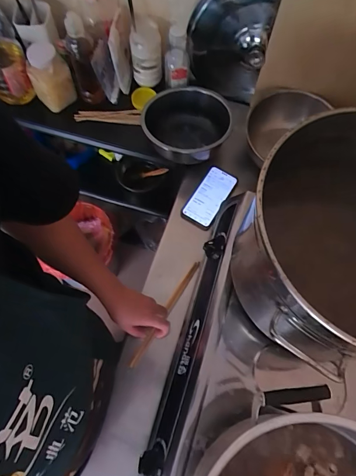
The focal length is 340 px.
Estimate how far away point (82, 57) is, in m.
0.842
